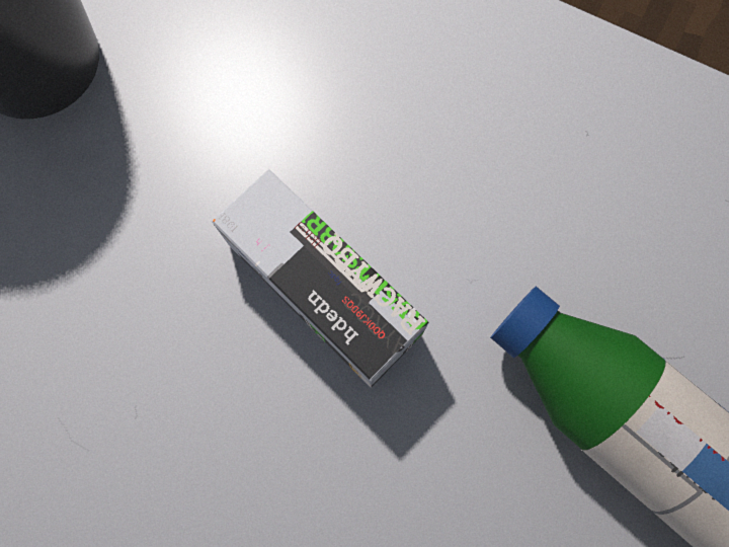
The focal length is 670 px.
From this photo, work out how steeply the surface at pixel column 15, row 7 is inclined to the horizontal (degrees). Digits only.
86

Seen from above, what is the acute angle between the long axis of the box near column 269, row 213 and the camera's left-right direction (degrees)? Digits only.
45

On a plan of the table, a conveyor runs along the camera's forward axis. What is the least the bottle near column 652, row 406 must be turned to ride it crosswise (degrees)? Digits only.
42

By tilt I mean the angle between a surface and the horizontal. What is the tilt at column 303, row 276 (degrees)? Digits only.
0

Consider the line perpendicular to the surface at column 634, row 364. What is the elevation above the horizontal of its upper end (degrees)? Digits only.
69

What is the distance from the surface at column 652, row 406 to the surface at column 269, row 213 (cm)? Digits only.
17.2

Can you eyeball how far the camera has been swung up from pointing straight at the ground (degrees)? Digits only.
14

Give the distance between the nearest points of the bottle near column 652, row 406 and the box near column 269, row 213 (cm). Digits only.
2.8

